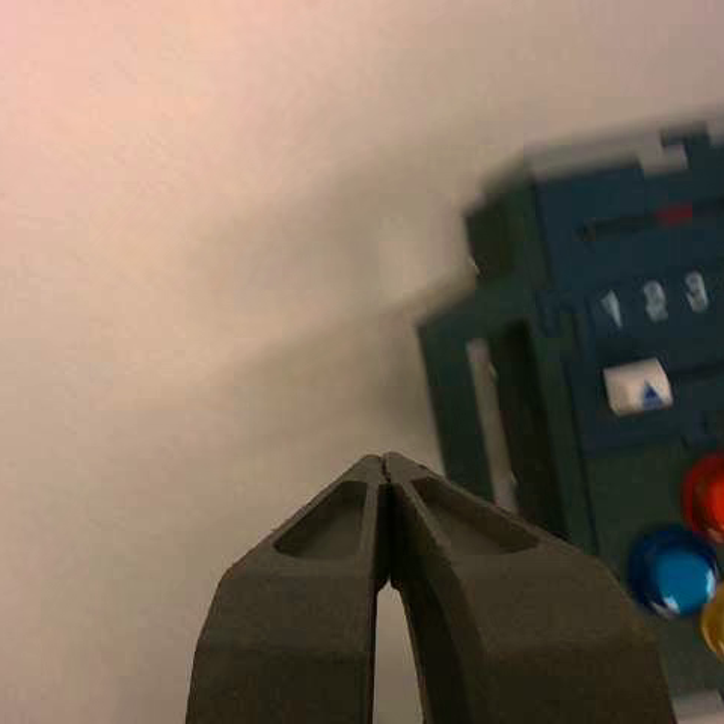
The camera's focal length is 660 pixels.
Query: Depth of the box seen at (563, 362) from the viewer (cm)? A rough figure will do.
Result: 24
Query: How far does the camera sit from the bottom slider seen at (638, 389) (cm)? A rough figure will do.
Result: 23
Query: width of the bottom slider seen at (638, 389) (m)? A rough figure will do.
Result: 0.02
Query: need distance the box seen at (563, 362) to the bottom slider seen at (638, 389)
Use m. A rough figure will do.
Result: 0.03
